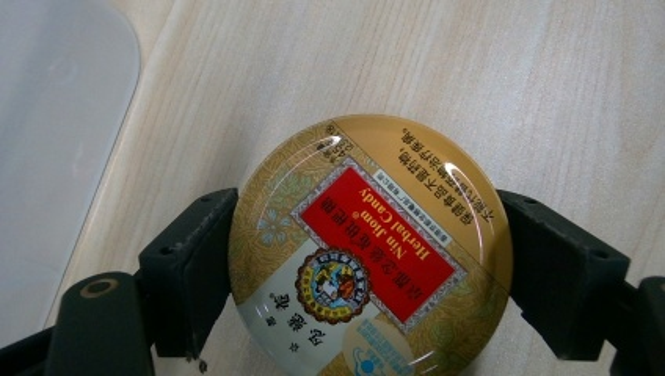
Given the spot at pixel [16, 93] and the red label seen at [369, 248], return the one closer to the camera.
(a) the spot at pixel [16, 93] (b) the red label seen at [369, 248]
Answer: b
What is the depth value of the spot at pixel [245, 27]?
(a) 11.8 centimetres (b) 7.8 centimetres
Answer: a
What's the spatial distance between the red label seen at [369, 248] and the spot at pixel [170, 143]?
(a) 4.8 centimetres (b) 7.7 centimetres
Answer: b
Along the viewing direction, how far away is the spot at pixel [221, 210]?
(a) 8.2 centimetres (b) 12.1 centimetres
Answer: a
How far is the spot at pixel [170, 143] from me, looking through this camera?
(a) 44.8 centimetres (b) 18.1 centimetres (c) 11.5 centimetres (d) 28.5 centimetres
Answer: c
Are the camera and the spot at pixel [463, 71] separated by more than 20 centimetres?
(a) No (b) Yes
Answer: a
